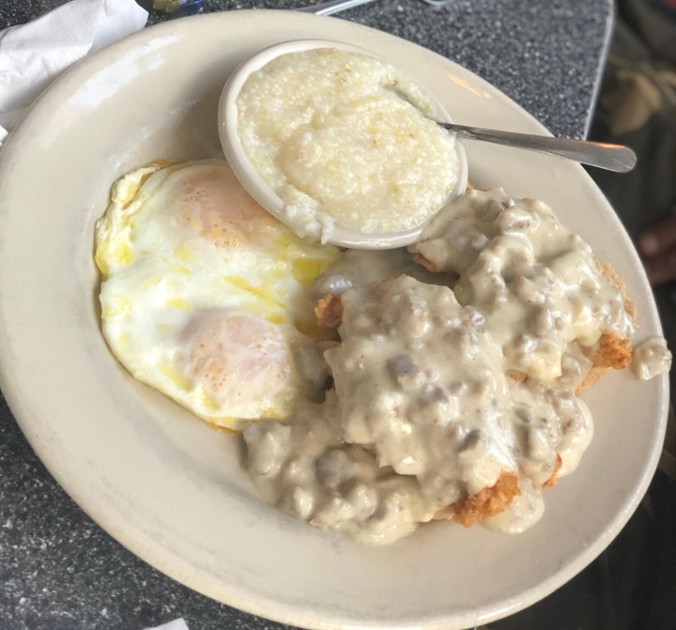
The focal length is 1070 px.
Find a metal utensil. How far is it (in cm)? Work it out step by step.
Pixel: (545, 145)
Opposite edges: (389, 88), (635, 163)
Apparent size = sqrt((635 - 389)^2 + (163 - 88)^2) = 257 px
True size ≈ 11.3 cm
Depth = focal length * true size / apparent size = 1070 * 11.3 / 257 = 47.0 cm
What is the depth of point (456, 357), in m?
0.396
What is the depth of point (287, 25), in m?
0.473
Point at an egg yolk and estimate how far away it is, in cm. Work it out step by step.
Pixel: (240, 361)
Opposite edges: (190, 323), (289, 399)
Apparent size = sqrt((289 - 190)^2 + (399 - 323)^2) = 125 px
True size ≈ 4.8 cm
Depth = focal length * true size / apparent size = 1070 * 4.8 / 125 = 41.1 cm
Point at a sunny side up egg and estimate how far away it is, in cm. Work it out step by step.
Pixel: (206, 291)
Opposite edges: (142, 169), (271, 417)
Apparent size = sqrt((271 - 142)^2 + (417 - 169)^2) = 280 px
True size ≈ 10.8 cm
Depth = focal length * true size / apparent size = 1070 * 10.8 / 280 = 41.3 cm
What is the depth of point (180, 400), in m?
0.400
